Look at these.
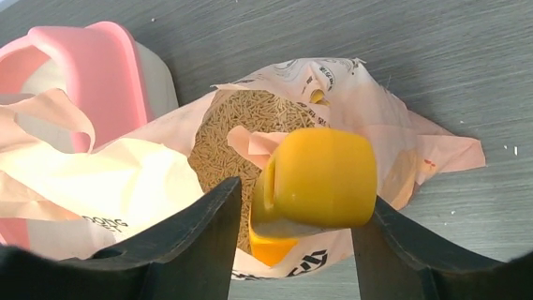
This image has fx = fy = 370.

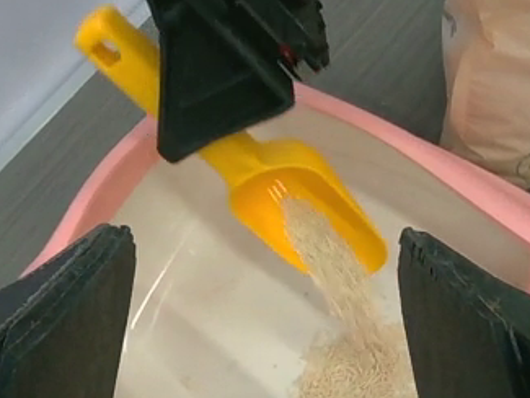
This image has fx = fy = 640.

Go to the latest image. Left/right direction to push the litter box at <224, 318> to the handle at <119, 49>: left.
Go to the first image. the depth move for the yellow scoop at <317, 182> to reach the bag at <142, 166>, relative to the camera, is farther
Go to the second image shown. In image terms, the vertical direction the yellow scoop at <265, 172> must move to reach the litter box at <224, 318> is down.
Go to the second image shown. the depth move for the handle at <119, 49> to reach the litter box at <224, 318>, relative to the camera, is farther
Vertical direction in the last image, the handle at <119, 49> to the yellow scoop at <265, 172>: down.
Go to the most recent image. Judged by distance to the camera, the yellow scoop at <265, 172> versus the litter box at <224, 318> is closer.
